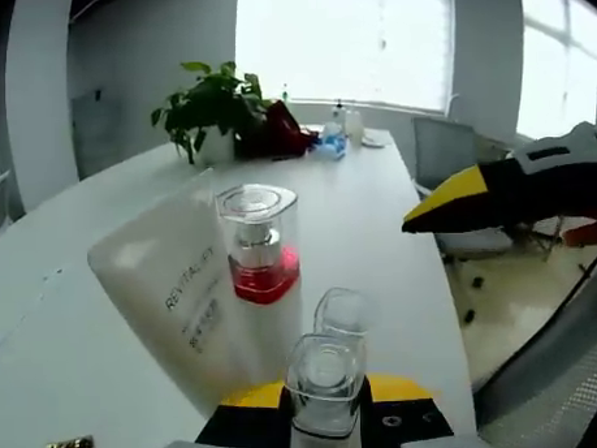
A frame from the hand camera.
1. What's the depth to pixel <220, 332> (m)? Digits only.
0.100
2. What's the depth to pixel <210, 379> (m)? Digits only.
0.091
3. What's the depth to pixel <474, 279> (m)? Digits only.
1.494
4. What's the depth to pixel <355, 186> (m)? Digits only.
0.639
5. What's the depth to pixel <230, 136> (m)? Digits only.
0.851
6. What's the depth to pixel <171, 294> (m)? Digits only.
0.074
